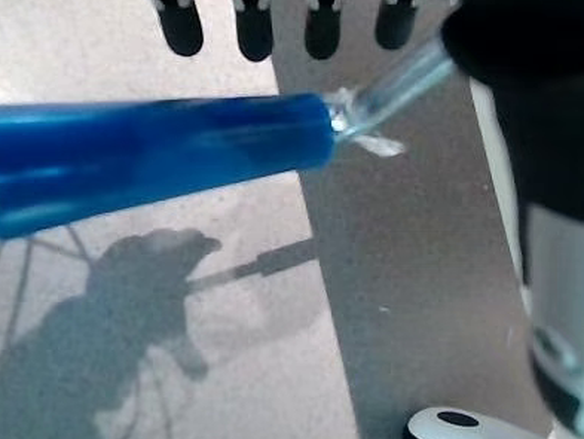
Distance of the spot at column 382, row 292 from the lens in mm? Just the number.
603
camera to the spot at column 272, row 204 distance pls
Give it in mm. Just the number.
541
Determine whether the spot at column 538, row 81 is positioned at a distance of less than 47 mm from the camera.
No.
